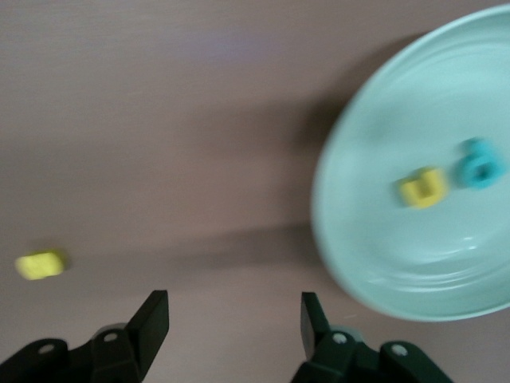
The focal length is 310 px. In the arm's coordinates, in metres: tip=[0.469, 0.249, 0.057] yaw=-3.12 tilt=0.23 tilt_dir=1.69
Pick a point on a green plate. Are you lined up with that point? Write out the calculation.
Green plate: pixel (434, 262)
Spot straight below the gripper: (239, 246)
Gap right in the picture: about 0.144 m
Gap up in the picture: about -0.015 m
Picture right, in the arm's axes = (cos(yaw), sin(yaw)) = (cos(-3.12), sin(-3.12)) = (-1.000, -0.022)
Picture up, in the arm's axes = (-sin(yaw), cos(yaw)) = (0.022, -1.000)
Move = gap right * picture right + gap up * picture up = 0.144 * (-1.000, -0.022) + (-0.015) * (0.022, -1.000) = (-0.144, 0.012) m
New position = tip + move = (0.469, 0.249) + (-0.144, 0.012) = (0.325, 0.261) m
Length of the move = sqrt((-0.144)^2 + 0.012^2) = 0.144 m
Lined up (within 0.02 m)? 0.144 >= 0.02, so no
